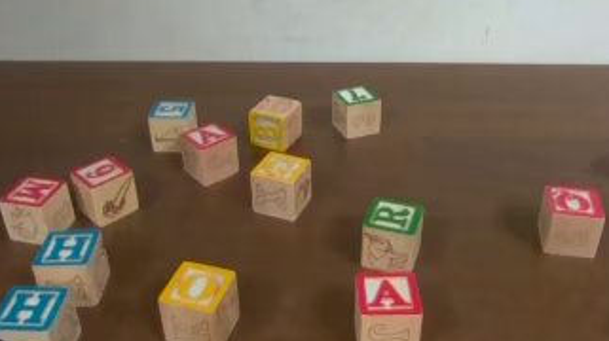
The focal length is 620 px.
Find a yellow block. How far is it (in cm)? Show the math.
Pixel: (200, 283)
Endpoints: (169, 280), (224, 293)
Apparent span = sqrt((224 - 169)^2 + (293 - 280)^2) = 57 px
Actual span: about 3.0 cm
Depth = focal length * actual span / apparent span = 620 * 3.0 / 57 = 32.6 cm
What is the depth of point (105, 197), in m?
0.393
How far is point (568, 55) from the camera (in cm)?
61.8
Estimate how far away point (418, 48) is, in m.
0.618
